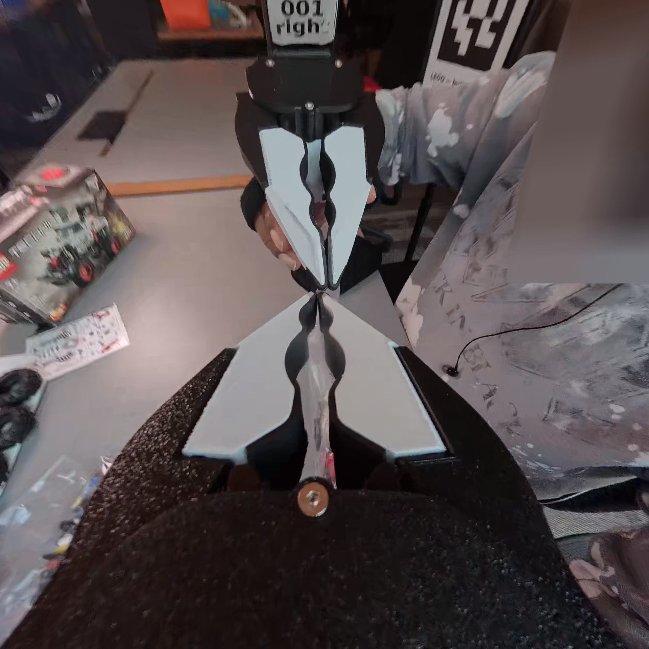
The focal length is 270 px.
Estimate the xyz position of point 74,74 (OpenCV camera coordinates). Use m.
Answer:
(-2.636, -2.636, 2.867)

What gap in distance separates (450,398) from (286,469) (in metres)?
0.320

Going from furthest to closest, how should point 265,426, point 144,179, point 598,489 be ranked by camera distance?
point 144,179, point 598,489, point 265,426

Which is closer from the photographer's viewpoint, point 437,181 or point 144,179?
point 437,181

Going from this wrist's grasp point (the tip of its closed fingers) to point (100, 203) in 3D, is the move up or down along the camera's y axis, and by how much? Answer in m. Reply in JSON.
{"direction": "up", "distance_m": 0.212}

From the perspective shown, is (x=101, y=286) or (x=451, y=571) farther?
(x=101, y=286)

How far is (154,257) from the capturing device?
564 millimetres

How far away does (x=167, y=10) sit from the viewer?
1.892 meters

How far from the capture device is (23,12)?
7.365 ft

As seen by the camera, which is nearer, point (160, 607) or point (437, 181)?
point (160, 607)

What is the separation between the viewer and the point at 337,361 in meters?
0.103

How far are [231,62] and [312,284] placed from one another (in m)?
1.526

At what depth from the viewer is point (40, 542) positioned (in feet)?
0.969

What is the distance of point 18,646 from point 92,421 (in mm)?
439

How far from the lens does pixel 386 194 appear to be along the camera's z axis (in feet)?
3.960

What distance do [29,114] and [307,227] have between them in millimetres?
3956

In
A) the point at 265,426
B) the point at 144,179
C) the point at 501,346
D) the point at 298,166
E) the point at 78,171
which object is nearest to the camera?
the point at 265,426

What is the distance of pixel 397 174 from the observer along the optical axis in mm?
403

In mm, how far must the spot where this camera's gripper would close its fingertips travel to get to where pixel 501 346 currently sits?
252

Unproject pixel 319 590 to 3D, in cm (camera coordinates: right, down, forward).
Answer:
(-0.1, 4.0, 4.1)

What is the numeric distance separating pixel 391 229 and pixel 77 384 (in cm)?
171.3

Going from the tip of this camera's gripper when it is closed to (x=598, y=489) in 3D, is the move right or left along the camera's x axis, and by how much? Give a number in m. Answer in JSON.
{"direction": "right", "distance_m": 0.385}

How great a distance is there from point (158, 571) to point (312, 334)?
0.417 meters

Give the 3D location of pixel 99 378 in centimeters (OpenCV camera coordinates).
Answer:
(-33.6, 8.1, 40.8)

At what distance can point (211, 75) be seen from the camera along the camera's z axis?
119.2cm

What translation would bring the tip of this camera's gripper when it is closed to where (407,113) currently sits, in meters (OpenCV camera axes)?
(0.106, -0.255, 0.195)

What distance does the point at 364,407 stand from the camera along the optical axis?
0.075m
